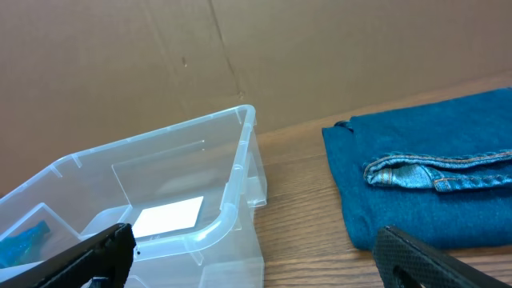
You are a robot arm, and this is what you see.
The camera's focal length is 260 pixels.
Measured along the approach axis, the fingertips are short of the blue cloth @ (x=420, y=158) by 17.6 centimeters.
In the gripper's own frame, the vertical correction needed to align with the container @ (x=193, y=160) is 14.9 centimeters down.
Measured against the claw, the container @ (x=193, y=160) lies left.
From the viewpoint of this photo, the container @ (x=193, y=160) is 46.2 centimeters away.
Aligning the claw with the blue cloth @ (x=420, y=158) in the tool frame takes 17.9 centimeters right and 6.0 centimeters down.
